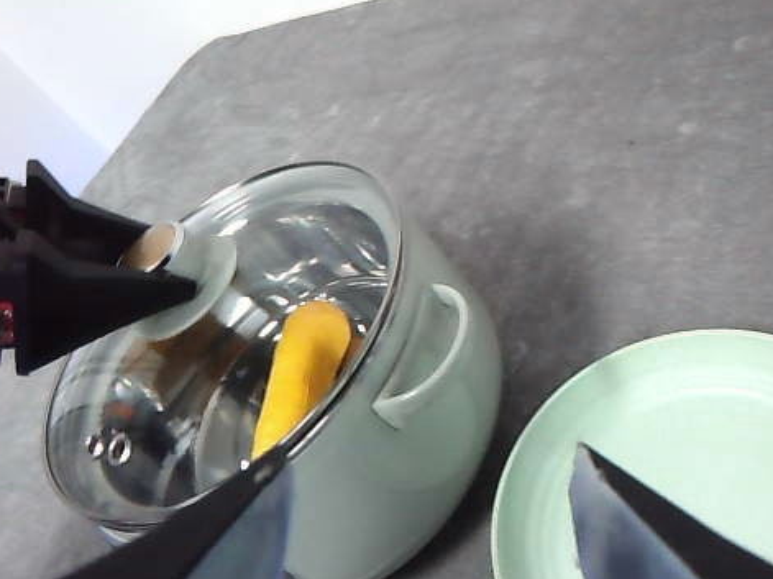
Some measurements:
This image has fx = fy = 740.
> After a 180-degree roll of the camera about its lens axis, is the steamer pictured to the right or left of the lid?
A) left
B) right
A)
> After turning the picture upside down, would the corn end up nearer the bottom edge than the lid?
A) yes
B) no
B)
